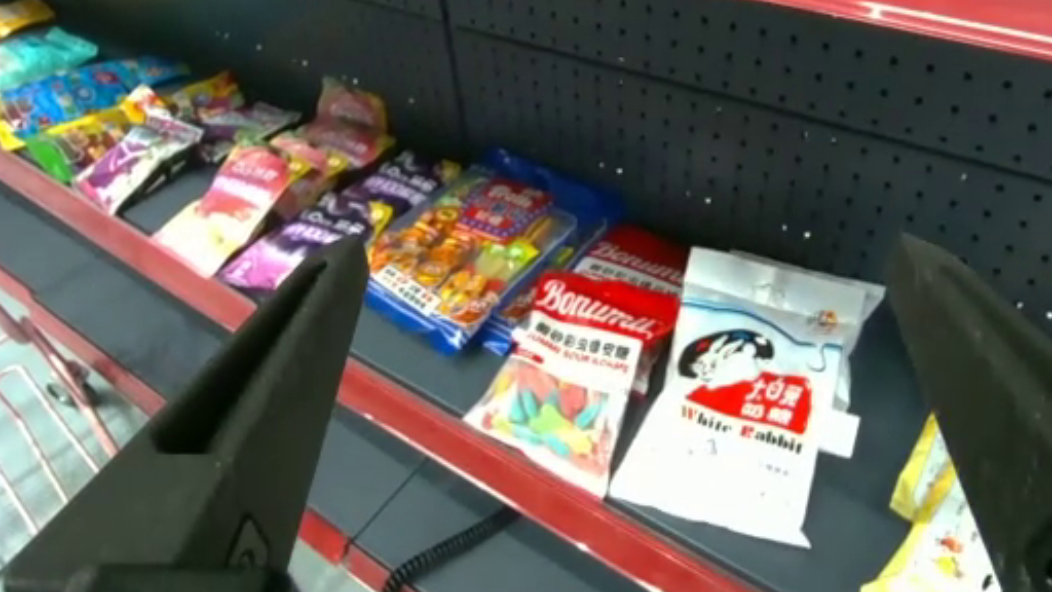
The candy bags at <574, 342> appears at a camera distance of 55.2 centimetres.
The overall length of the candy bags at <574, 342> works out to 16.8 centimetres.
